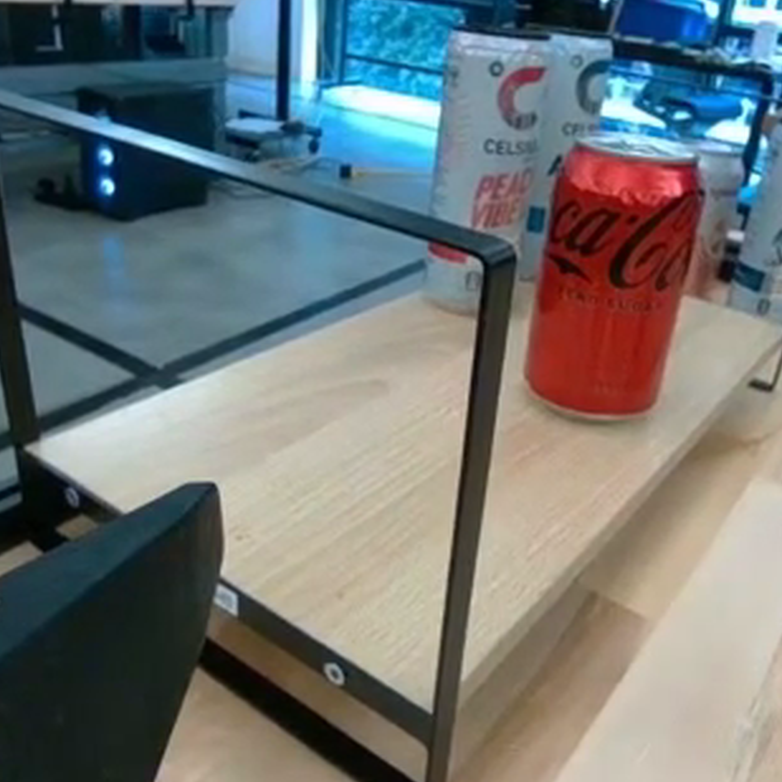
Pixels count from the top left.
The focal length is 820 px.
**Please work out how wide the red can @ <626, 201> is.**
63 millimetres

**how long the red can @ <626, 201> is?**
130 millimetres

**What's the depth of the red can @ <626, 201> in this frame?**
352 millimetres

